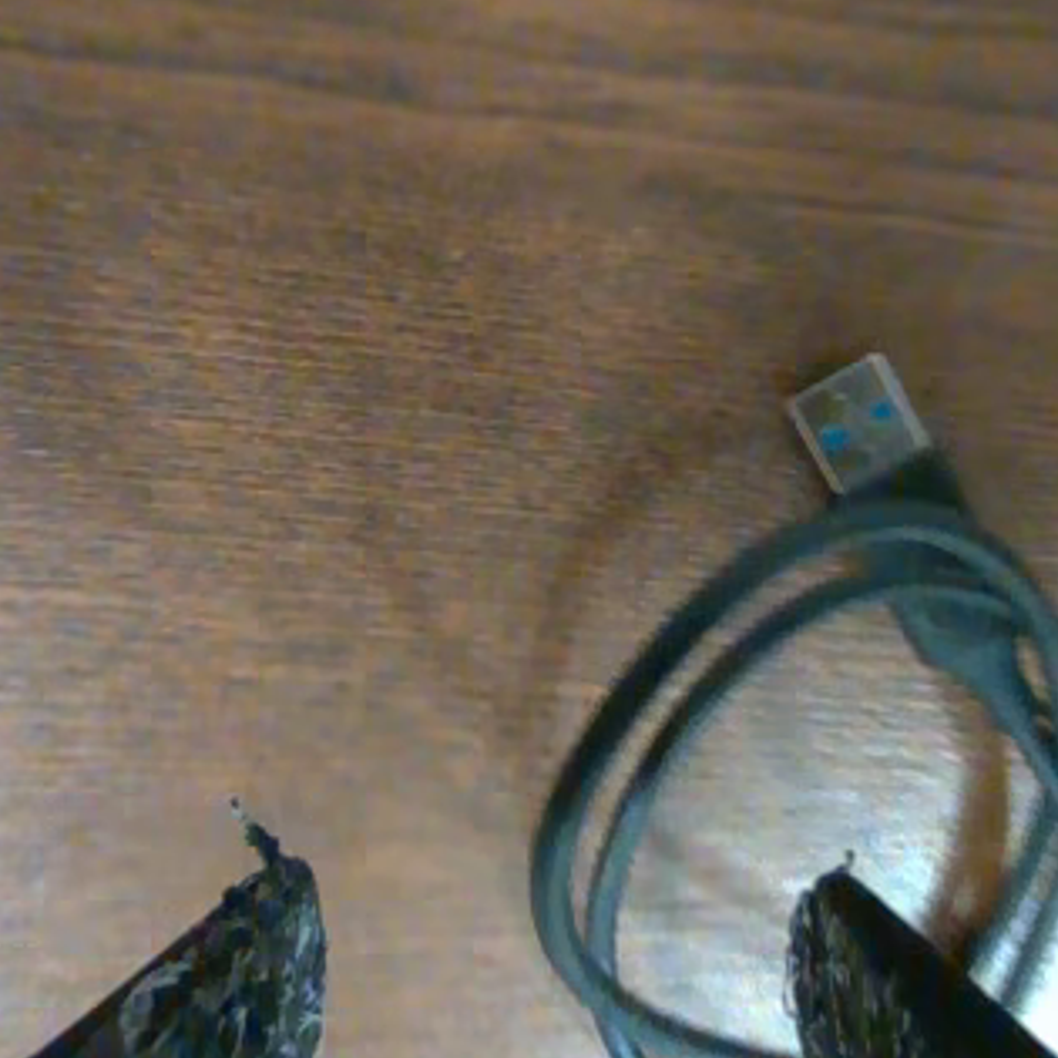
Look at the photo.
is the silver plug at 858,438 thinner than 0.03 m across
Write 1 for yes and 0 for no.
1
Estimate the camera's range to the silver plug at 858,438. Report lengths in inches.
5.4 in
